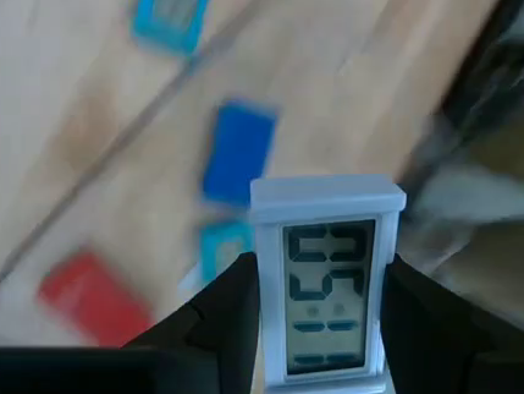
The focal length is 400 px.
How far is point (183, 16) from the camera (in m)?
0.231
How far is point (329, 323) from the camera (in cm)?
10.0
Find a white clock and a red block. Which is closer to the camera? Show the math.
White clock: at (325, 218), depth ≈ 8.6 cm
Red block: at (81, 290), depth ≈ 24.1 cm
Comparison: 8.6 < 24.1
Closer to the camera: white clock
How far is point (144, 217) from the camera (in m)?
0.248
